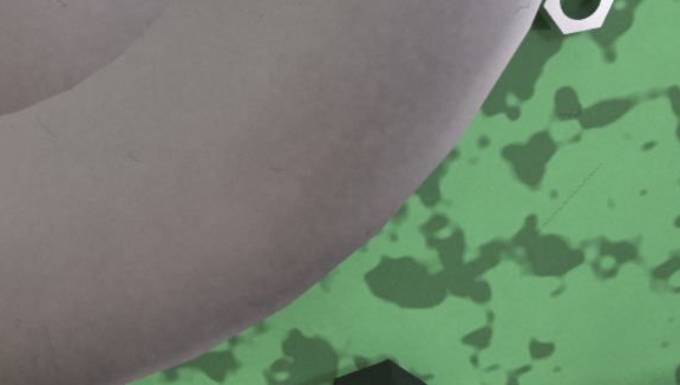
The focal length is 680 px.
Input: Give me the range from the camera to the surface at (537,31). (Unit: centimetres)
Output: 10.9 centimetres
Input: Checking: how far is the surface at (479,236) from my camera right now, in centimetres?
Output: 12.1 centimetres
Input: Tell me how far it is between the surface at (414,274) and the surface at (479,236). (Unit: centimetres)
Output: 1.3 centimetres
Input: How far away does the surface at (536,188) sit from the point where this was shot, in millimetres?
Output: 119 millimetres
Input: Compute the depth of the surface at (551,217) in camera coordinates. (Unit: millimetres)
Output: 121 millimetres
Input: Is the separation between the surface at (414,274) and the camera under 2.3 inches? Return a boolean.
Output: False
